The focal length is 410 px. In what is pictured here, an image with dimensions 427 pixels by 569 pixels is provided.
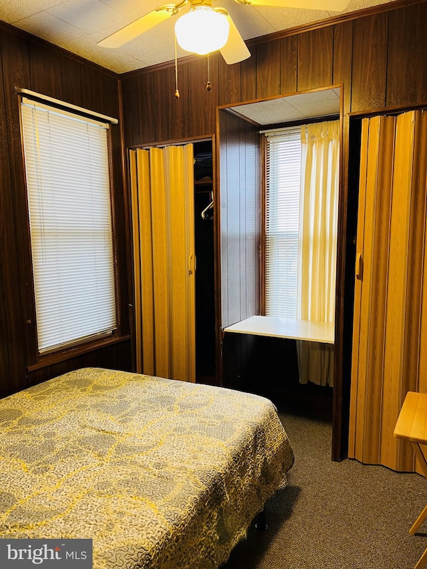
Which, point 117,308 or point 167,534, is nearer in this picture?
point 167,534

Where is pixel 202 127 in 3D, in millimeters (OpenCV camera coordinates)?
(-79, -1124, 2898)

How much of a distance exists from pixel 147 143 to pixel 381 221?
1.82 m

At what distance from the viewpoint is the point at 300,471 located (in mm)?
2527

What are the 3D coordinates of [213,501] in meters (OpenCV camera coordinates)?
(0.00, 0.78, 1.47)

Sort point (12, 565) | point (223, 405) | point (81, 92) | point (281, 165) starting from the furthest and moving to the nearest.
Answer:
point (281, 165), point (81, 92), point (223, 405), point (12, 565)

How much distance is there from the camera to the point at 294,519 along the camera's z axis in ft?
6.88

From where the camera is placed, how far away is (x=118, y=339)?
128 inches

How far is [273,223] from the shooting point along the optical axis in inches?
140

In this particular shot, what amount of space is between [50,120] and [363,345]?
2.47 m

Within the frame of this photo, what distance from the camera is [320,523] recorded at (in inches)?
81.4

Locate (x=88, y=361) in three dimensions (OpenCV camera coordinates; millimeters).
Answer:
(-918, 568, 2979)

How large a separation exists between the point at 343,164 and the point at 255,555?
2124 mm

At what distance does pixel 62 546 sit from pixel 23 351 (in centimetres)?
159

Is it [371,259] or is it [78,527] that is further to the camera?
[371,259]

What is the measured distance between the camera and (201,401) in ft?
6.91

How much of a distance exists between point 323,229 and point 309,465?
1.77 meters

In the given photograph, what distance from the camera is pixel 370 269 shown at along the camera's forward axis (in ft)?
7.94

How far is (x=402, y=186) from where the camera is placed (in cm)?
229

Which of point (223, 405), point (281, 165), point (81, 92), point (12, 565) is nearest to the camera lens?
point (12, 565)

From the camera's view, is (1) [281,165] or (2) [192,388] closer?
(2) [192,388]

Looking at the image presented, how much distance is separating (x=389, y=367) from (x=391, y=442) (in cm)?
47

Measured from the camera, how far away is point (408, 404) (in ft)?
6.31
